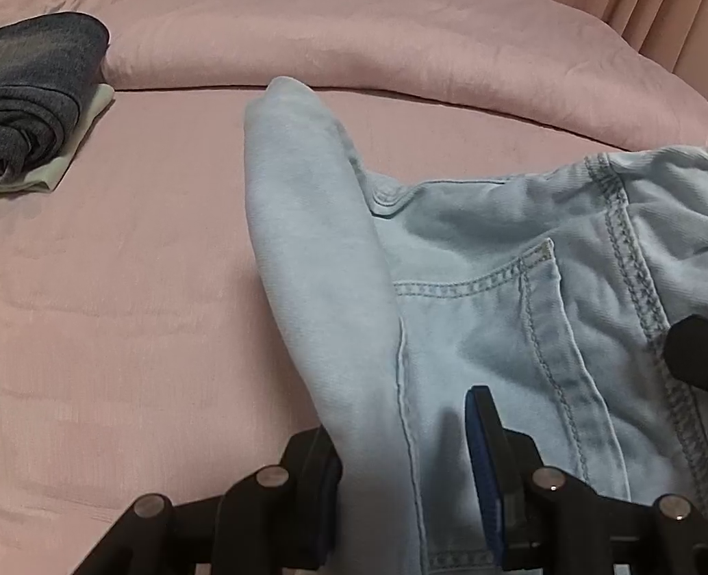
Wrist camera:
(1) Range to the pink bed @ (76, 357)?
A. 0.130 m
B. 0.208 m
Solution: B
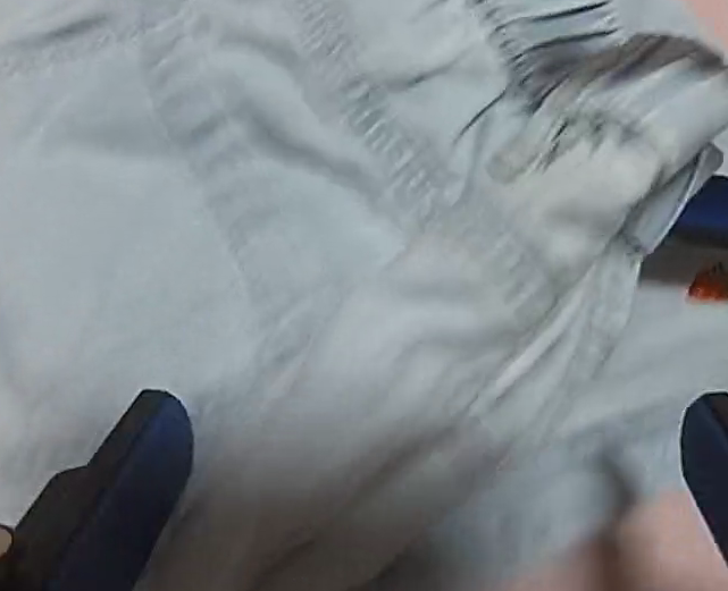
(2) Range to the spot at (515, 572)?
A. 0.154 m
B. 0.082 m
C. 0.044 m
D. 0.023 m
Solution: A
